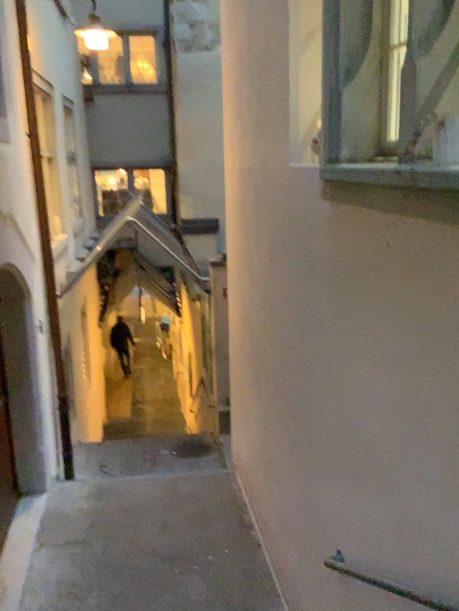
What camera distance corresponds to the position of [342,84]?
8.86ft

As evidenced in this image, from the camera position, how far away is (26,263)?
4.92 meters

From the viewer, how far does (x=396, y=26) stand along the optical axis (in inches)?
103

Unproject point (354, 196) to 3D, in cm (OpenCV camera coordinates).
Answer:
(49, -42, 251)

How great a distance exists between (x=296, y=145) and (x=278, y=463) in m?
2.03

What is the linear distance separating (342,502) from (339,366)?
62 cm

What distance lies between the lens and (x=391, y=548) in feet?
7.53

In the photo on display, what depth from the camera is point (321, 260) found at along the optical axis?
9.76ft

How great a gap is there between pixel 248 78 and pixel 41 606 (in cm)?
388

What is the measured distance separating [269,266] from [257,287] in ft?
1.36

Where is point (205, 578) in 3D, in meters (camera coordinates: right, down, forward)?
(-0.16, 1.89, 4.42)

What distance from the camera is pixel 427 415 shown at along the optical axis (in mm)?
1917

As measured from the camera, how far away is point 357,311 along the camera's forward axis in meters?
2.50

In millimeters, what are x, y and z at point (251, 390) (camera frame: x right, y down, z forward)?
(169, 657, 4943)

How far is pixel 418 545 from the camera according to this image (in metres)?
2.04

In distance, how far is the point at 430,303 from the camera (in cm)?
186
